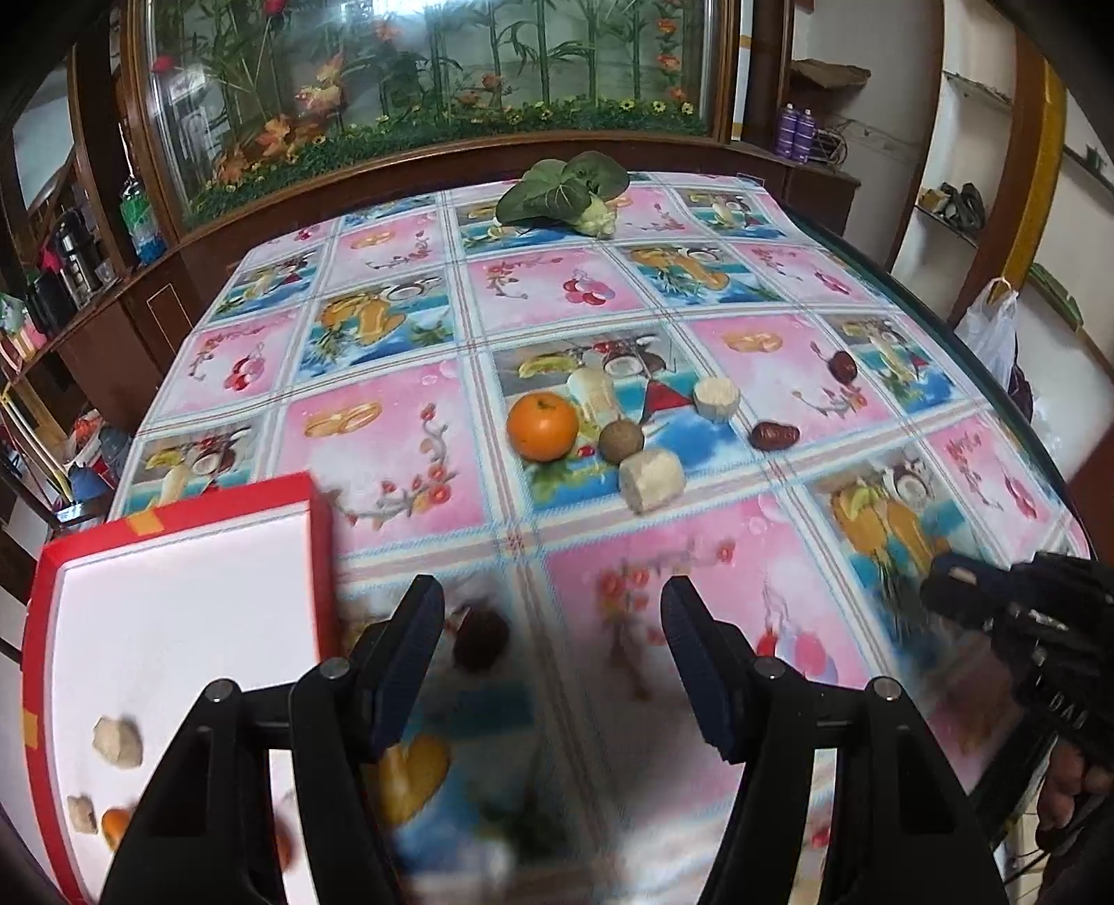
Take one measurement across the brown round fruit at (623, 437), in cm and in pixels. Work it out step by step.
True size ≈ 2.4 cm
Edge pixels: (599, 454), (641, 426)
Size in the image = √((641 - 599)² + (454 - 426)²) = 50 px
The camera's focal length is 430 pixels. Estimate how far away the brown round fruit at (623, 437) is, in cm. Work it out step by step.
Distance = focal length · true size / size in the image = 430 · 2.4 / 50 = 20.6 cm
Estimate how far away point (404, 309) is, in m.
0.314
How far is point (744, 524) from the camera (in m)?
0.193
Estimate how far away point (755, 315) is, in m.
0.306
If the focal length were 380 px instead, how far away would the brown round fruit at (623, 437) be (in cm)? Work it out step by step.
Distance = focal length · true size / size in the image = 380 · 2.4 / 50 = 18.2 cm
